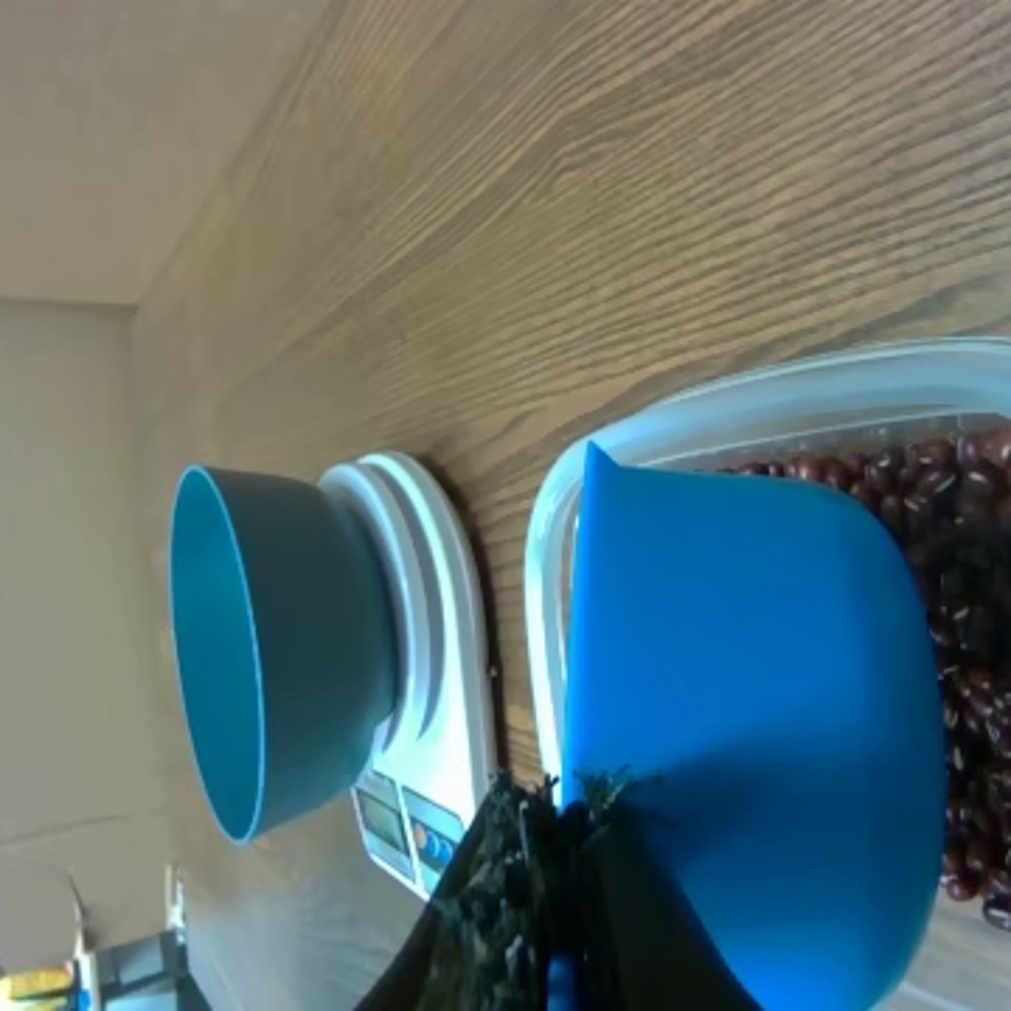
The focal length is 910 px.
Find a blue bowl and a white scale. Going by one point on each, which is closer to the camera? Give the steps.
Blue bowl: pixel (282, 602), depth ≈ 34.6 cm
White scale: pixel (425, 782), depth ≈ 42.6 cm
Depths: 34.6 < 42.6
Closer: blue bowl
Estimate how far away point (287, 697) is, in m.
0.344
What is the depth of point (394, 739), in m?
0.405
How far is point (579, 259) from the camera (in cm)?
32.8
